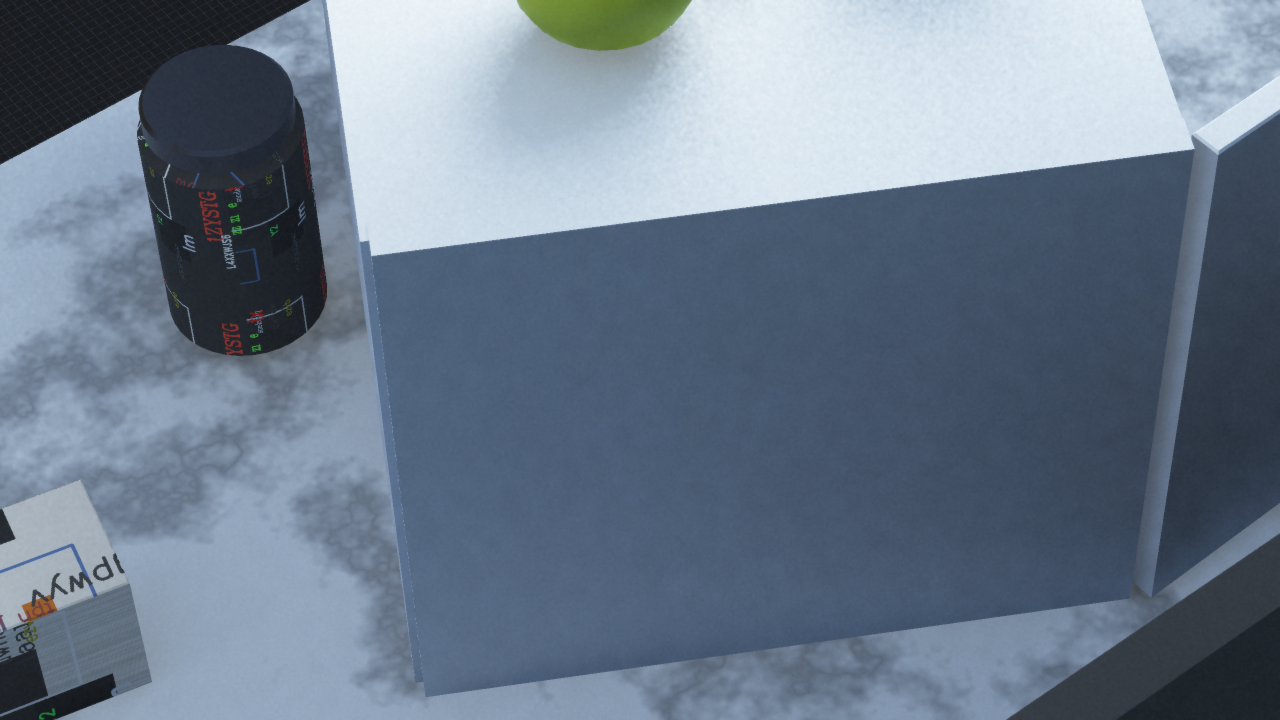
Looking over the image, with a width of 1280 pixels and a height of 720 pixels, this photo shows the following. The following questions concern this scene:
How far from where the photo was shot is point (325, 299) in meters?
1.675

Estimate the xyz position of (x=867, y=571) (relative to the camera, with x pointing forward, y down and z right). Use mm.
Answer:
(1517, 91, 97)

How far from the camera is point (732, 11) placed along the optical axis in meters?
1.393

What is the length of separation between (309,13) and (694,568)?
0.452 m

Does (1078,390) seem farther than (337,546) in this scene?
No

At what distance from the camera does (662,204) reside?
4.356 feet

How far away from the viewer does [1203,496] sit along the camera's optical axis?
5.017 ft

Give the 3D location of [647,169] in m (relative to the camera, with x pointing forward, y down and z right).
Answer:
(1.340, -0.072, 0.003)

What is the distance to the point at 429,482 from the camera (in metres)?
1.423

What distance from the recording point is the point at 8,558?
1.498 metres

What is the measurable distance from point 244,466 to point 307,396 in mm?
49

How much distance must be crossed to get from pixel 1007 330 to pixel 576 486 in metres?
0.186

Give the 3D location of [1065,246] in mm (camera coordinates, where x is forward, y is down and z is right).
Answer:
(1372, -44, 165)

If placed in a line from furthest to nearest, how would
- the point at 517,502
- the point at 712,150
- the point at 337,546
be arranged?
the point at 337,546, the point at 517,502, the point at 712,150

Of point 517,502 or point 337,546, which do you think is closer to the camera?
point 517,502

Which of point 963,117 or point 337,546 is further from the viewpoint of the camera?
point 337,546

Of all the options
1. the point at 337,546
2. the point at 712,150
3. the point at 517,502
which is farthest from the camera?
the point at 337,546

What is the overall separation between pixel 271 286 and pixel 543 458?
25.1cm

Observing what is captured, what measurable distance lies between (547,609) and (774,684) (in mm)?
110

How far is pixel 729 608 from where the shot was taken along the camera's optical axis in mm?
1522

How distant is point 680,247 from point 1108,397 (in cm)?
21.7

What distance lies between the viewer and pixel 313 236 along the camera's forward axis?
1.634m

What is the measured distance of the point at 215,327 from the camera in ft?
5.389
